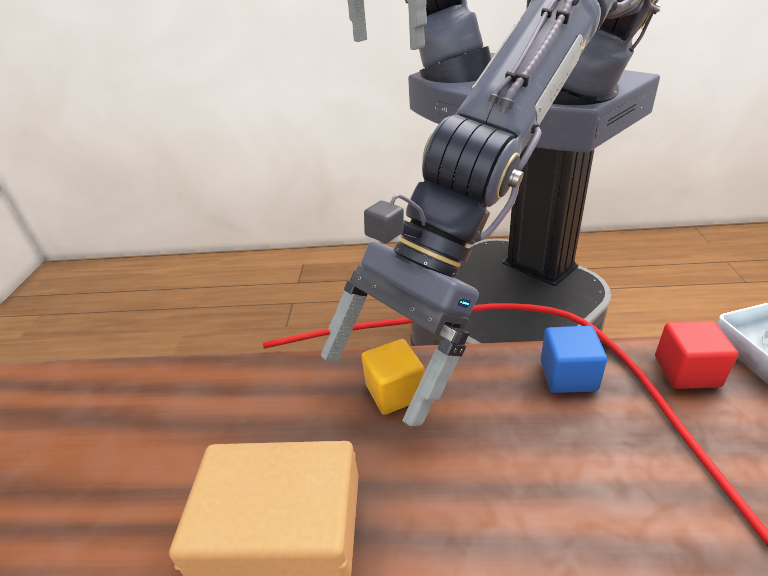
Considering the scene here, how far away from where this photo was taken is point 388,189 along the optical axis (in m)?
2.017

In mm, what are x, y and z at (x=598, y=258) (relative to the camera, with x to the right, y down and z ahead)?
(836, -115, 1947)

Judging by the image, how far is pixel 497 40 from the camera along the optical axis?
5.501ft

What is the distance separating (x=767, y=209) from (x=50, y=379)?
2.458m

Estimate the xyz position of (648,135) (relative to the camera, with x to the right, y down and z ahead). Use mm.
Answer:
(983, -567, 1856)

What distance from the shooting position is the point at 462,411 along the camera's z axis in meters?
0.500

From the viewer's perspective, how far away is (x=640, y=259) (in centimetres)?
192.0

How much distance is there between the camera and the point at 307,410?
0.516 metres

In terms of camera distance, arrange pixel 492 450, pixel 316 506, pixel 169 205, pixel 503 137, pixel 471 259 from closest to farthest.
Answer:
pixel 316 506
pixel 503 137
pixel 492 450
pixel 471 259
pixel 169 205

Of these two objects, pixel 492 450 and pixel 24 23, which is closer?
pixel 492 450

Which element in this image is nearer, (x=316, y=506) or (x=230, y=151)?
(x=316, y=506)

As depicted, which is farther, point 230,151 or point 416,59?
point 230,151

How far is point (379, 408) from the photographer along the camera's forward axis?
50.1cm

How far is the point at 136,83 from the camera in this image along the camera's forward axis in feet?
5.883

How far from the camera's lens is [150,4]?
1640 mm

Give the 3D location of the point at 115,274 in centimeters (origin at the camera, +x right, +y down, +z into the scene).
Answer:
(-114.9, -5.8, 213.6)

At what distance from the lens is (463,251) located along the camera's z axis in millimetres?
442

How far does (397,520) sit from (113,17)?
1897 mm

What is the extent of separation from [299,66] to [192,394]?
1.493m

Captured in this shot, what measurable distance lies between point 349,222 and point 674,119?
128.5cm

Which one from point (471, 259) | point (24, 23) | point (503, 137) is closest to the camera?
point (503, 137)

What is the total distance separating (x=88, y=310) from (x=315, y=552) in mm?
1960

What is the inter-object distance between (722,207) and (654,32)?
2.623 ft
